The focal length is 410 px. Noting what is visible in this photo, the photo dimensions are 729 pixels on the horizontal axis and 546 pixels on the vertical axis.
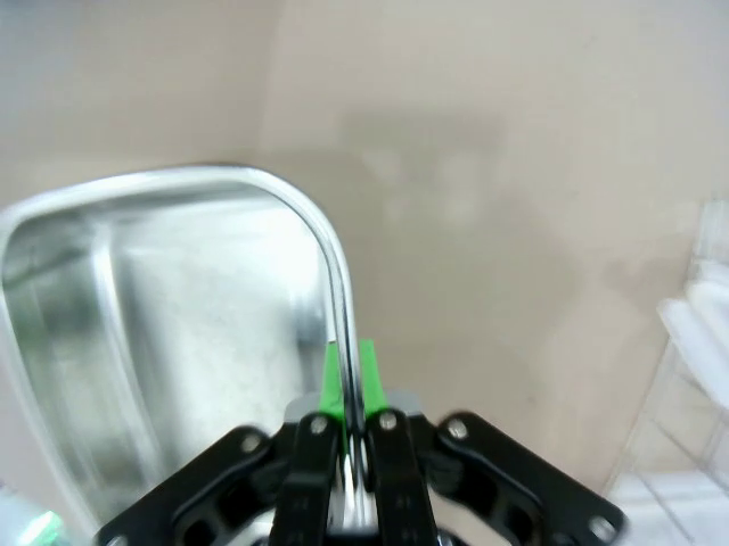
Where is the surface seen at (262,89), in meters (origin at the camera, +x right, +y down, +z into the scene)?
(-0.056, -0.105, 0.206)

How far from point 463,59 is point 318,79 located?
0.077 meters

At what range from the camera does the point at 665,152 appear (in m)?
0.189

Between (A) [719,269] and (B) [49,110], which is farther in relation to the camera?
(B) [49,110]

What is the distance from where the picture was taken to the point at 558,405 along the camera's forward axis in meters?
0.232

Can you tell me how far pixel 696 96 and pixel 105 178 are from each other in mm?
380

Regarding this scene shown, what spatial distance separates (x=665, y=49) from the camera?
17.2 centimetres

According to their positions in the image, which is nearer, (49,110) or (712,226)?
(712,226)

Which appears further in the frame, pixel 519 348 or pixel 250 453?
pixel 519 348

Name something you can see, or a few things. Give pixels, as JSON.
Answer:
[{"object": "container", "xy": [172, 308]}]

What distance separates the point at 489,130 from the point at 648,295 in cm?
13.8

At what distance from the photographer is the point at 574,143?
19.6 centimetres

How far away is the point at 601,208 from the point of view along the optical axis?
202mm

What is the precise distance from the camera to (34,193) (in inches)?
9.42

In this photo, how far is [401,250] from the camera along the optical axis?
22.1cm

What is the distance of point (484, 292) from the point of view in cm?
22.2

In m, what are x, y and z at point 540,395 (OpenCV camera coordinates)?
(0.107, 0.070, 0.232)

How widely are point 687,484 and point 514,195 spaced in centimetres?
28.1
